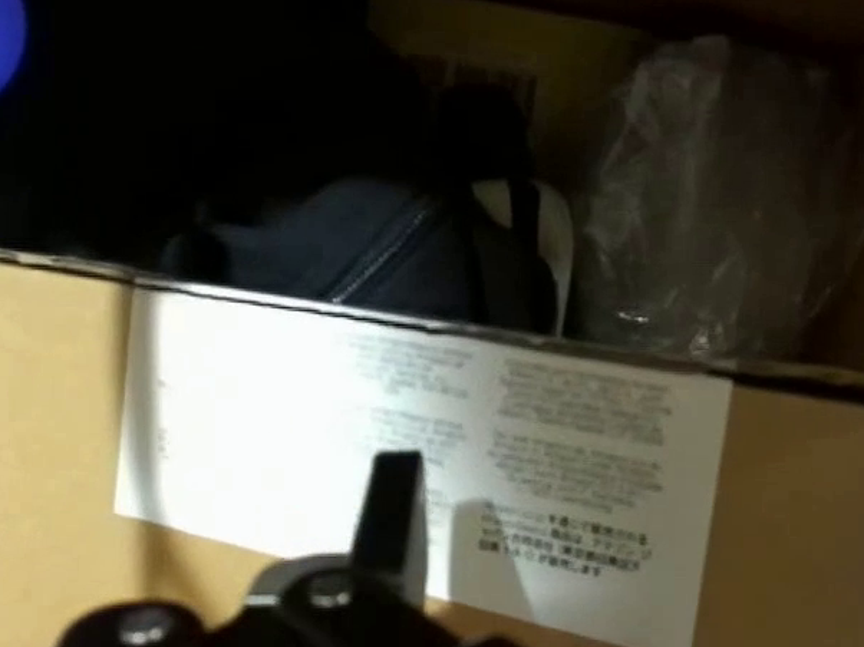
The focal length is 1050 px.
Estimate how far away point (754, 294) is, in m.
0.268
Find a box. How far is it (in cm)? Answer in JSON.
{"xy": [165, 406], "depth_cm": 19.7}
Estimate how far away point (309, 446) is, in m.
0.191
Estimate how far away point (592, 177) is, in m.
0.270
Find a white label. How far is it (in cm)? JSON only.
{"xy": [567, 442], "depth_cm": 17.8}
